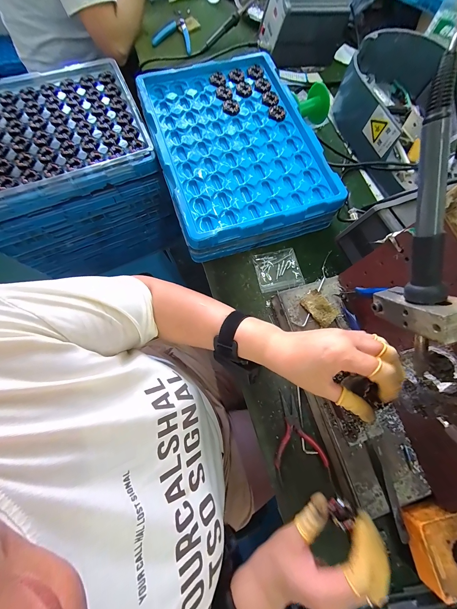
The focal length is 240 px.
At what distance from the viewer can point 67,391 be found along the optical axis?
0.607 feet

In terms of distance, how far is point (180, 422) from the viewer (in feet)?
0.891

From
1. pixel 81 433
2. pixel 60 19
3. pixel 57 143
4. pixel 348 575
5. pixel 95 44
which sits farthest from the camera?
pixel 95 44

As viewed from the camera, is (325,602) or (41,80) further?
(41,80)

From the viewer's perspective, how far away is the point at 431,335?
15.2 cm

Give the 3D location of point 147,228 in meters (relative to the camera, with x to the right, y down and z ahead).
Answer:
(-0.208, -0.196, 0.607)

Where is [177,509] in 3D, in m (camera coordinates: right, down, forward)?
(-0.050, 0.200, 0.232)

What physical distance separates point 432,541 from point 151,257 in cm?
83.7

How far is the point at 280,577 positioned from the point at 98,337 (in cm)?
31.5

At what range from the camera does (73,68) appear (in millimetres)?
484

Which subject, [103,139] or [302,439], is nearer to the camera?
[302,439]

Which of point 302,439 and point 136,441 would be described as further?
point 302,439

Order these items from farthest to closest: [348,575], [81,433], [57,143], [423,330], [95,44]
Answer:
[95,44]
[57,143]
[348,575]
[81,433]
[423,330]

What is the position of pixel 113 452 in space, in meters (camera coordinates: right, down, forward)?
(-0.097, 0.125, 0.201)

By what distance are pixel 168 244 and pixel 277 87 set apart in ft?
1.501

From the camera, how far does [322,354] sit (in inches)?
9.28

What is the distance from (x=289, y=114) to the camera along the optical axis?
43.9cm

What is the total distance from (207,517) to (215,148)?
21.18 inches

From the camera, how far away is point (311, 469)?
0.332 m

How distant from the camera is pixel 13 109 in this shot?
0.456 m

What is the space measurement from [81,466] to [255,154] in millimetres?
483

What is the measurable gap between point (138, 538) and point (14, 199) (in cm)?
51.7

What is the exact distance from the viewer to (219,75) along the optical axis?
0.456 metres
